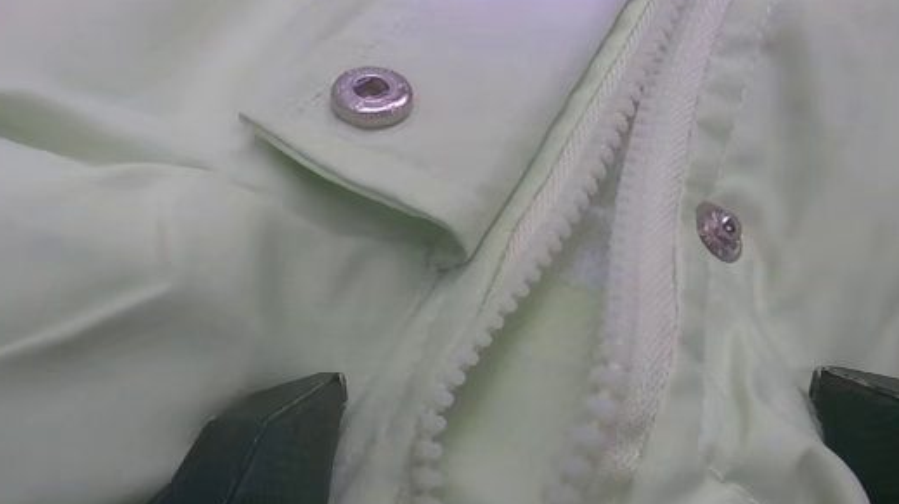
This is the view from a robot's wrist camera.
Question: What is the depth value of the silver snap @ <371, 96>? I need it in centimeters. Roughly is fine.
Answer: 10 cm, roughly.

